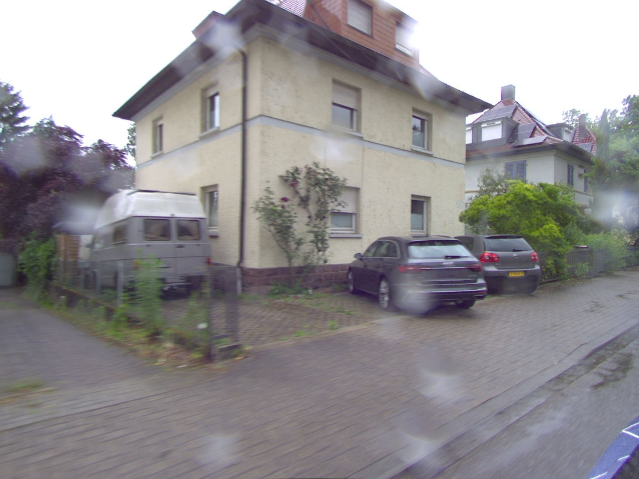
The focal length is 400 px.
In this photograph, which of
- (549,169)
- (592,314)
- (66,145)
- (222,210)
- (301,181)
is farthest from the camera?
(549,169)

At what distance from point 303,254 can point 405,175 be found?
16.2ft

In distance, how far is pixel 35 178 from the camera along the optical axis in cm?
1868

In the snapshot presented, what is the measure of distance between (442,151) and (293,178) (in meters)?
7.03

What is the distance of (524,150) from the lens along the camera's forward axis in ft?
76.7

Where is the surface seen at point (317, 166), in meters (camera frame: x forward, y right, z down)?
(9.83, -0.05, -1.74)

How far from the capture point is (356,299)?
30.5 ft

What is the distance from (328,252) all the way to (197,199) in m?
3.73

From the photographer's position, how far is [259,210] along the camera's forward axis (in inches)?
361

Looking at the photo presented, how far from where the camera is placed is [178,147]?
13.4 m

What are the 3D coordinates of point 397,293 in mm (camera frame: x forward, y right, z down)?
(7134, 1391, 925)

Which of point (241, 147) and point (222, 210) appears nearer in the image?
point (241, 147)

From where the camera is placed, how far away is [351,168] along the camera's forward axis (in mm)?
11461

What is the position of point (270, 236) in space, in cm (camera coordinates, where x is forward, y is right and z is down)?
(969, -119, -7)

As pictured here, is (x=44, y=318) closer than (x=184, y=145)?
Yes

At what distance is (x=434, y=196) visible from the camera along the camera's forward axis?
46.8 feet

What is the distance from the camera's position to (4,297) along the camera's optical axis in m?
17.7

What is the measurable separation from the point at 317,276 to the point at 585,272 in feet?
30.0

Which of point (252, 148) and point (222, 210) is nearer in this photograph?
point (252, 148)

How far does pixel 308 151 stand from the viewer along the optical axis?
1043 centimetres

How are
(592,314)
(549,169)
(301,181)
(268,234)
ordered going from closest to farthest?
(592,314) < (268,234) < (301,181) < (549,169)

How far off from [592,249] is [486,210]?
6.53 metres

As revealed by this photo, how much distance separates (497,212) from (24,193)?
20.2 meters
